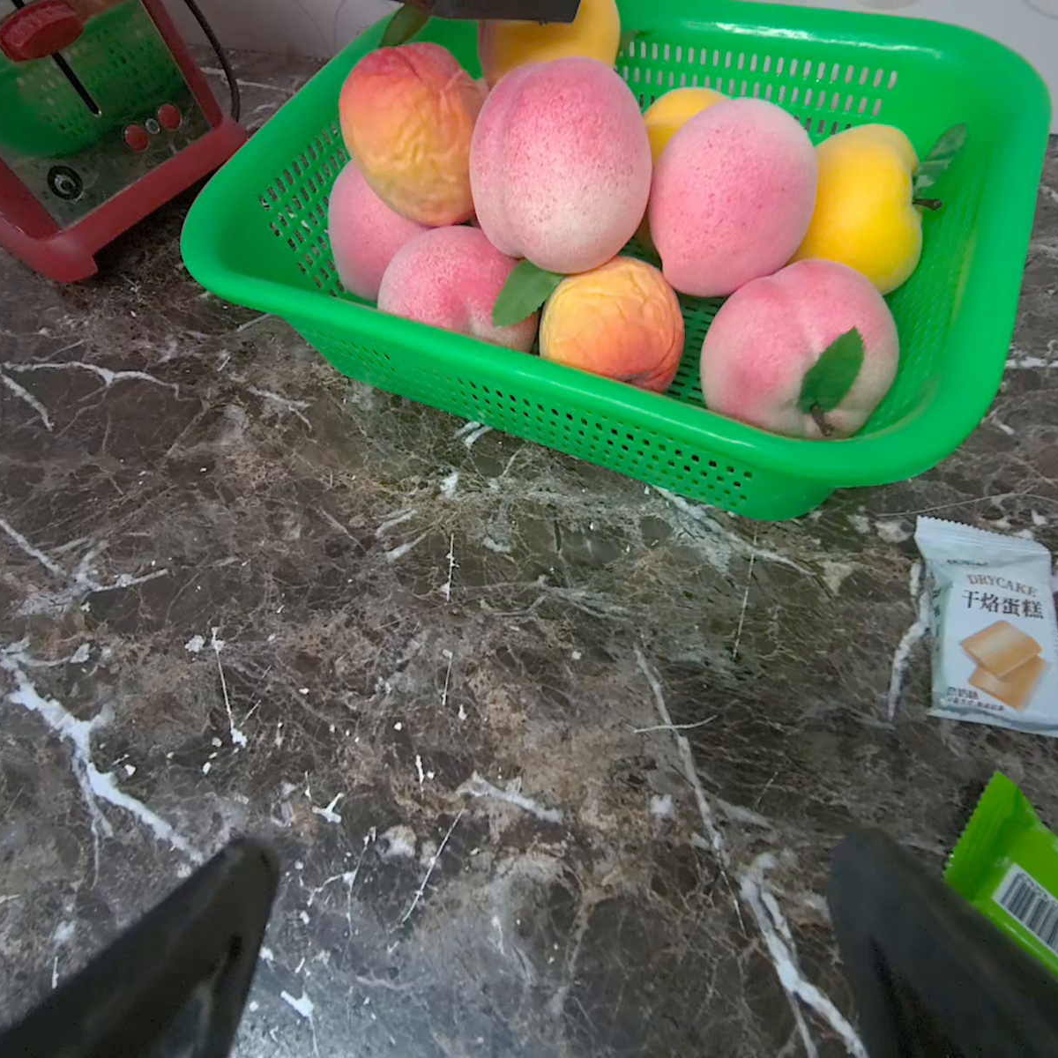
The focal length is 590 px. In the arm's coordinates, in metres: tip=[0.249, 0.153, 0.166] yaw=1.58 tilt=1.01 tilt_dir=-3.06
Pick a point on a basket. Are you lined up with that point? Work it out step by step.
Basket: pixel (845, 68)
Where the gripper would land, going straight down: (607, 888)
Offset right in the picture ~ 0.143 m
Offset up in the picture ~ 0.349 m
Picture right, in the arm's axes = (cos(yaw), sin(yaw)) = (cos(1.58), sin(1.58)) = (-0.009, 1.000)
Picture up, in the arm's axes = (-sin(yaw), cos(yaw)) = (-1.000, -0.009)
Move = offset right * picture right + offset up * picture up = 0.143 * (-0.009, 1.000) + 0.349 * (-1.000, -0.009) = (-0.350, 0.140) m
Goal = tip + move = (0.249, 0.153) + (-0.350, 0.140) = (-0.101, 0.293) m
Distance to move = sqrt((-0.350)**2 + 0.140**2) = 0.377 m
Lined up (within 0.02 m)? 0.377 >= 0.02, so no
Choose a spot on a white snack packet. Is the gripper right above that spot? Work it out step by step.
White snack packet: pixel (997, 663)
Where the gripper would land, going straight down: (607, 888)
Offset right in the picture ~ 0.157 m
Offset up in the picture ~ 0.072 m
Picture right, in the arm's axes = (cos(yaw), sin(yaw)) = (cos(1.58), sin(1.58)) = (-0.009, 1.000)
Picture up, in the arm's axes = (-sin(yaw), cos(yaw)) = (-1.000, -0.009)
Move = offset right * picture right + offset up * picture up = 0.157 * (-0.009, 1.000) + 0.072 * (-1.000, -0.009) = (-0.073, 0.156) m
Goal = tip + move = (0.249, 0.153) + (-0.073, 0.156) = (0.176, 0.309) m
Distance to move = sqrt((-0.073)**2 + 0.156**2) = 0.172 m
Lined up (within 0.02 m)? 0.172 >= 0.02, so no
